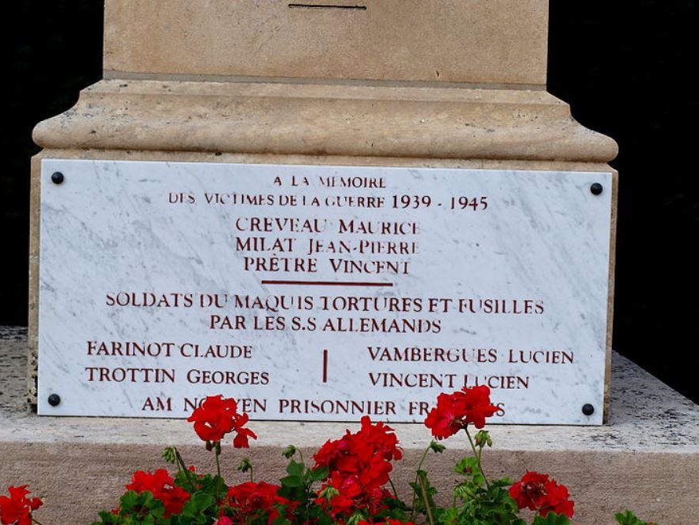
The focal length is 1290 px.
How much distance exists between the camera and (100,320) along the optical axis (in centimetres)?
343

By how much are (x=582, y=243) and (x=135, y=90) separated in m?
1.30

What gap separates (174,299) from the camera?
3434mm

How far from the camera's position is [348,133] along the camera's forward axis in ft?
11.5

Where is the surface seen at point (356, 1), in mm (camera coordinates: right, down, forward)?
(20, -735, 3618)

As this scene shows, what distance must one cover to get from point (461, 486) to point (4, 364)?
6.57ft

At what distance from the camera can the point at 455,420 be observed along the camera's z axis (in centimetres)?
262

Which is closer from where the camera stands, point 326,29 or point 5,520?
point 5,520

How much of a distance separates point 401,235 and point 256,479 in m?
0.76

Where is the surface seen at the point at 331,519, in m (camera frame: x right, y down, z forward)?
(-0.04, 0.55, 2.75)

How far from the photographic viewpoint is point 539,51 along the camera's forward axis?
3.67m

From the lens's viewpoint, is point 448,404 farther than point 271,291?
No

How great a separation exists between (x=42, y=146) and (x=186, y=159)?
406 millimetres

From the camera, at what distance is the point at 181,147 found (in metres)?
3.48

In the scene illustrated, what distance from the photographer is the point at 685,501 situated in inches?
127

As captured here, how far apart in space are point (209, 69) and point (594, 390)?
1.39 metres

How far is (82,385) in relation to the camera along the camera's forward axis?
135 inches

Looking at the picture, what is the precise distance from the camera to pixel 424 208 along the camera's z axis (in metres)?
3.46

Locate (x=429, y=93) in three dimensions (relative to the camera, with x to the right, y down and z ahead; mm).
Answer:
(226, -477, 3628)

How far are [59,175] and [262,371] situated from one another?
0.75 metres
